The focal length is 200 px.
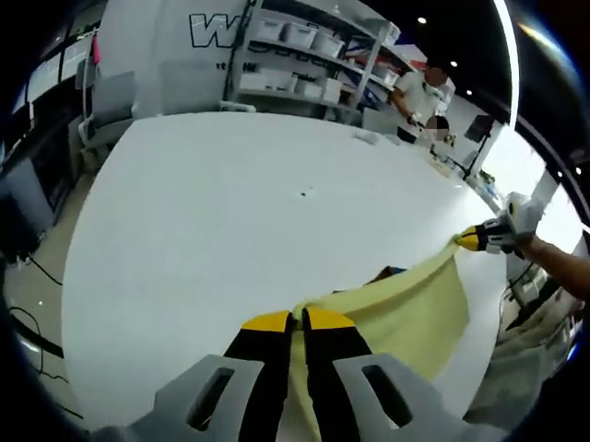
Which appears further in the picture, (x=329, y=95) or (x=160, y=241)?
(x=329, y=95)

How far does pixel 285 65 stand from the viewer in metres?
1.942

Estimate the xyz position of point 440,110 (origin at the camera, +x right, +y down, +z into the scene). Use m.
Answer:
(3.213, -2.497, 3.033)

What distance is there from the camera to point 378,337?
0.586 ft

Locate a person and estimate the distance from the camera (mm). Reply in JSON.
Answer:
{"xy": [418, 92], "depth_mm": 1138}

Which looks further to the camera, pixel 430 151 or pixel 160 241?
pixel 430 151

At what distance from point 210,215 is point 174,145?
0.982 feet

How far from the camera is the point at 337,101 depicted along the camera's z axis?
2107 mm

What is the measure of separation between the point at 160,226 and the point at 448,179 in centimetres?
151.9

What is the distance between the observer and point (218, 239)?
0.888 ft

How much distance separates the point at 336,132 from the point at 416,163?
52.1 centimetres

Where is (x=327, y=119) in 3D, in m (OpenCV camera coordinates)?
(0.444, -1.542, 2.693)

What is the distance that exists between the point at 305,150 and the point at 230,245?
417 millimetres

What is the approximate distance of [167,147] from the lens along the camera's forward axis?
411mm

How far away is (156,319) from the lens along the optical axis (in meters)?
0.161

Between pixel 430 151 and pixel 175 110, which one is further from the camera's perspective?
pixel 430 151

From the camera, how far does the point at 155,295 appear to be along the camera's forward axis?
0.592 ft

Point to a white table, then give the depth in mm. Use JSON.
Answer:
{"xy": [230, 212], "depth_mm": 315}

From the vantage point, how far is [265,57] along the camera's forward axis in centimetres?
174.9

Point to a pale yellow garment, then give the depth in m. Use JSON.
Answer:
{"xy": [406, 313], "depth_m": 0.210}
